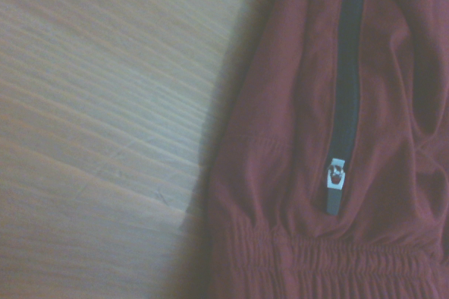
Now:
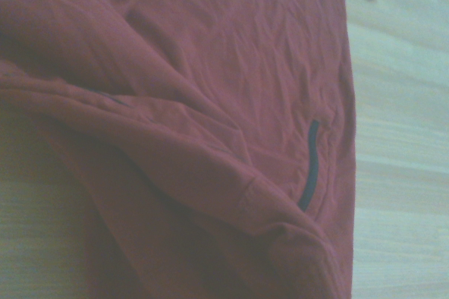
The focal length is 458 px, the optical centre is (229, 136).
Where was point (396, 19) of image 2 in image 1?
out of view
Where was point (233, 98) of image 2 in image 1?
out of view
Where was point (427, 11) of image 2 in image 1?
out of view
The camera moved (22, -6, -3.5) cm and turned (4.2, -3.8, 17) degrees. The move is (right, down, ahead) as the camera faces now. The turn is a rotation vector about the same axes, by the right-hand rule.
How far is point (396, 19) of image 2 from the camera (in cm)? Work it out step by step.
In image 1: out of view, so can't triangulate
Depth by eye ≈ 52.4 cm
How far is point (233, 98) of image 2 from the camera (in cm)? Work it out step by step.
In image 1: out of view, so can't triangulate
Depth by eye ≈ 36.4 cm
